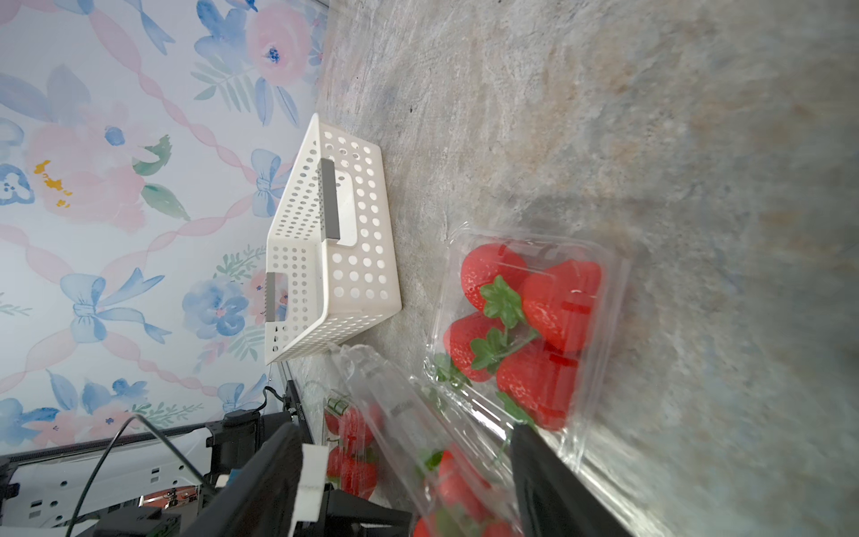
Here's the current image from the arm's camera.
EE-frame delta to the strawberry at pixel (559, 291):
6.7 centimetres right, 1.8 centimetres up, 5.7 centimetres forward
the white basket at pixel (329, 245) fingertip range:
20.0 centimetres
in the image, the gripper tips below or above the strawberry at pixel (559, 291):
below
